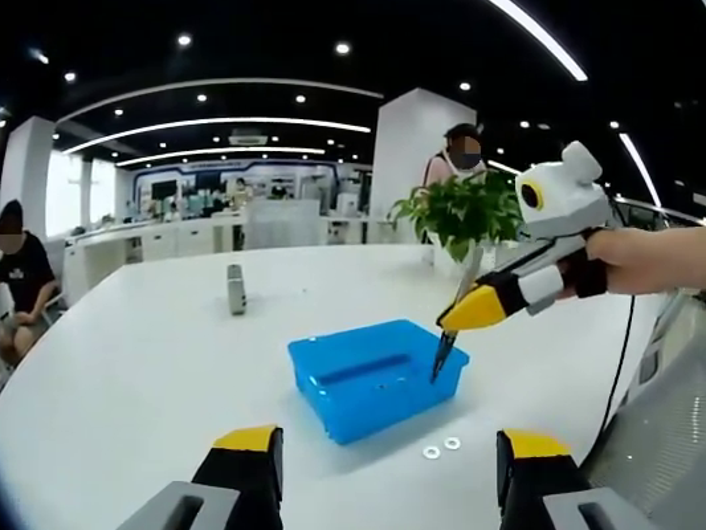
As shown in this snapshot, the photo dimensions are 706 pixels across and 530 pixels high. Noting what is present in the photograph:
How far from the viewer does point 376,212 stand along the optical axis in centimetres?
373.7

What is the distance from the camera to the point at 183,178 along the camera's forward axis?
4622mm

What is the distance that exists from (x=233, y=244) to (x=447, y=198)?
2932 millimetres

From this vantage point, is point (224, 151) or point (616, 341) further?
point (224, 151)

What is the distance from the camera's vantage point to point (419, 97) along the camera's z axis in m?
2.84

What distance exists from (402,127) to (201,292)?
3.29 metres

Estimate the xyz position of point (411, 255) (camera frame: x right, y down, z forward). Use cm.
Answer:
(23.3, -4.1, 110.5)

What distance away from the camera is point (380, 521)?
135 millimetres

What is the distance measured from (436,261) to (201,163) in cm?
541.8

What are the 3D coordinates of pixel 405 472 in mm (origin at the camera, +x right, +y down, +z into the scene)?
(39, 171, 182)

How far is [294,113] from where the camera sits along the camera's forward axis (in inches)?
169.59

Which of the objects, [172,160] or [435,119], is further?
[172,160]

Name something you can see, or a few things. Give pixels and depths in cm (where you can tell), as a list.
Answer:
- worktop (154, 350): 33.8 cm
- tweezers (443, 350): 20.8 cm
- blue container (353, 395)

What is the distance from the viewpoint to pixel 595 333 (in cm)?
42.4

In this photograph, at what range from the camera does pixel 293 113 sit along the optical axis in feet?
14.13

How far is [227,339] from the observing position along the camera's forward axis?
15.57 inches

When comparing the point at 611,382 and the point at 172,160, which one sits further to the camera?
the point at 172,160

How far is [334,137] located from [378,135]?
1.61 meters
